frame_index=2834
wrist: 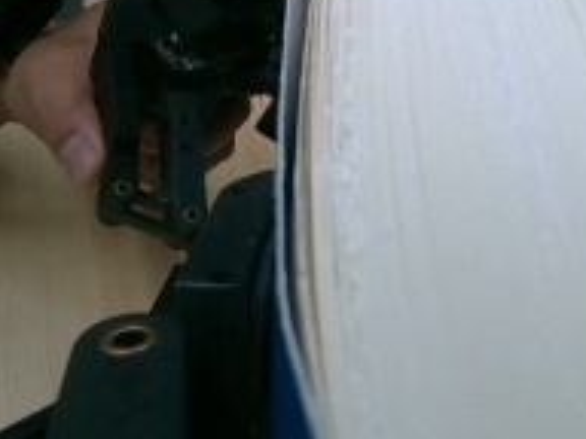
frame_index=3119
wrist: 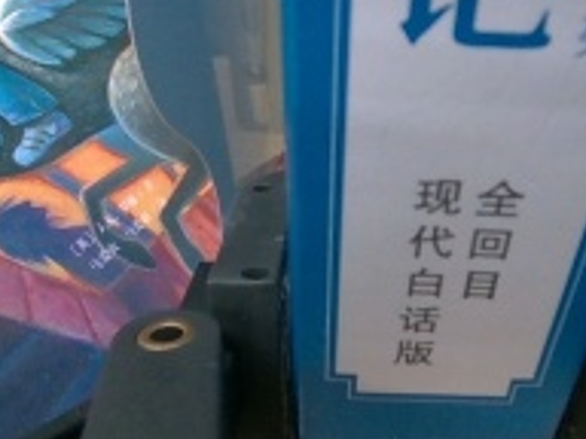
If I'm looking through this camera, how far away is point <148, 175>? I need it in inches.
8.6
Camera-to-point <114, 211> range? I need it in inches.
8.1
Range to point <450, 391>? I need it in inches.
2.9
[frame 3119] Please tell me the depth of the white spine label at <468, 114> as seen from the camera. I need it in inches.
2.0
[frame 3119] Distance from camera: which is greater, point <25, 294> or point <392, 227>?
point <25, 294>
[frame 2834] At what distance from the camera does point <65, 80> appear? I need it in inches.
10.1
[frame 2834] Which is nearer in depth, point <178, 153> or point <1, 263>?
point <178, 153>
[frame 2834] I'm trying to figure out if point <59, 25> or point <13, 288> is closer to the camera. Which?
point <59, 25>
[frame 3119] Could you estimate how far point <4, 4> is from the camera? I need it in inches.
7.7
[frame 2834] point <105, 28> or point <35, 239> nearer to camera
point <105, 28>
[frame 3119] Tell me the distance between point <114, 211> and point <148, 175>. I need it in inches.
0.7
